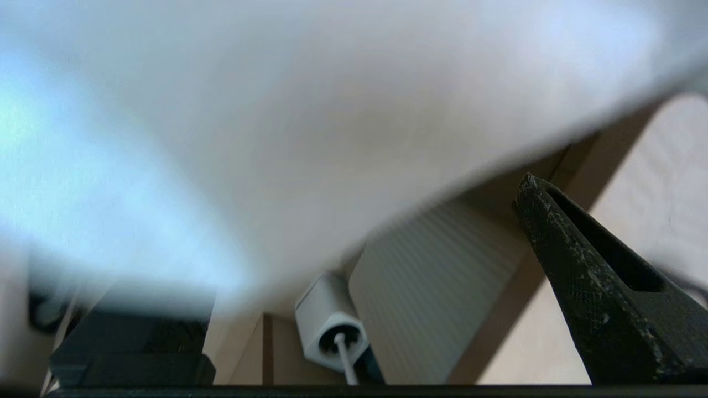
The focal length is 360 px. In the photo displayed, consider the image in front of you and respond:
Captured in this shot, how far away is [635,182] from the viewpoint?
0.520 feet

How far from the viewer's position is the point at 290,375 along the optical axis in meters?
0.630

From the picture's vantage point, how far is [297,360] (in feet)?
2.193

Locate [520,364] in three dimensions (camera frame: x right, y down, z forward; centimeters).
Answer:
(8.5, 8.5, 18.3)

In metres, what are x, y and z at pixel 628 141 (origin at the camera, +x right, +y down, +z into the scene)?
(0.120, -0.025, 0.155)

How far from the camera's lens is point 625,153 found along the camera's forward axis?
0.155m

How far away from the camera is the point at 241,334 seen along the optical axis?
0.777 meters

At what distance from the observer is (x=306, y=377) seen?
2.110 feet

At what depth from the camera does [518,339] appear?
176 mm

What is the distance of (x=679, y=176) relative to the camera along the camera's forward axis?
0.163 meters

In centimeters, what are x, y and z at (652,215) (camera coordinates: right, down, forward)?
(14.2, 0.8, 16.8)

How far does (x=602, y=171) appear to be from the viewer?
0.525 ft
